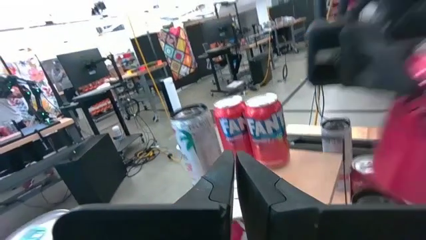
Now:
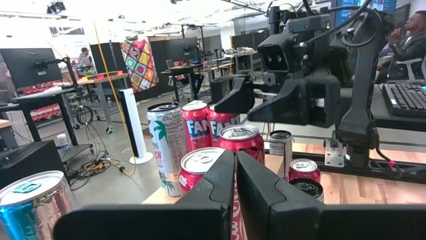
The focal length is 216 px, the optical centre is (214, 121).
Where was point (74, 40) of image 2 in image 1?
[118, 36]
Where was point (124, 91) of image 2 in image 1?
[164, 80]
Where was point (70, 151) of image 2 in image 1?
[124, 141]
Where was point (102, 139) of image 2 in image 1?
[150, 128]
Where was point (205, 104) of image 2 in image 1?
[240, 97]
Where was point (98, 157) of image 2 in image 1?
[148, 145]
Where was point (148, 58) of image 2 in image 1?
[184, 44]
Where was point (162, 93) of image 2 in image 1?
[201, 76]
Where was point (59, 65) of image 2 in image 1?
[105, 62]
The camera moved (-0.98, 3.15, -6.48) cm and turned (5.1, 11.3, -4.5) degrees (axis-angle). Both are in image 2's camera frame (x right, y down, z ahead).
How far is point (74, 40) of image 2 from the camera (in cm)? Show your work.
Same point in image 1: (118, 36)
Lens distortion: small
With the camera's turn undone = (118, 36) rotated by (-5.1, -11.3, 4.5) degrees = (73, 40)
Parallax in x = 73 - 74 = -1 px, too small to triangulate
Estimated depth ≈ 492.2 cm
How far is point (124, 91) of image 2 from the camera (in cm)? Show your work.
Same point in image 1: (164, 80)
Lens distortion: small
With the camera's turn undone = (164, 80) rotated by (-5.1, -11.3, 4.5) degrees = (120, 92)
Parallax in x = 120 - 124 = -4 px, too small to triangulate
Estimated depth ≈ 245.3 cm
